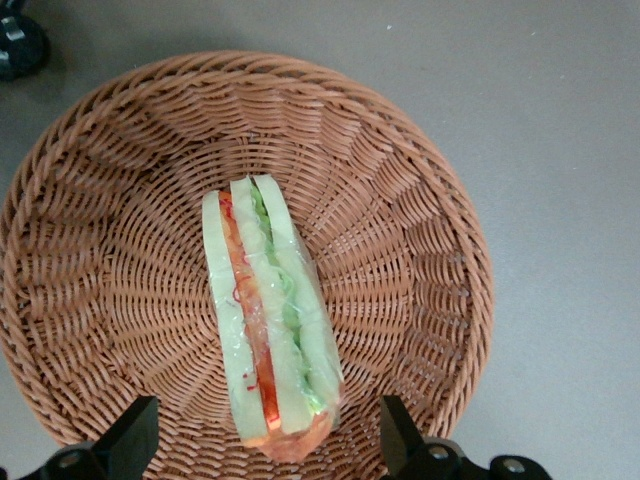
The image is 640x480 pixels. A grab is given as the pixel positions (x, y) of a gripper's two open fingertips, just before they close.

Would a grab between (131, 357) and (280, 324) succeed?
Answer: No

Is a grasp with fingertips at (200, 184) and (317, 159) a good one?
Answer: No

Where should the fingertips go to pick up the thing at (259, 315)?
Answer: [[214, 334], [343, 302]]

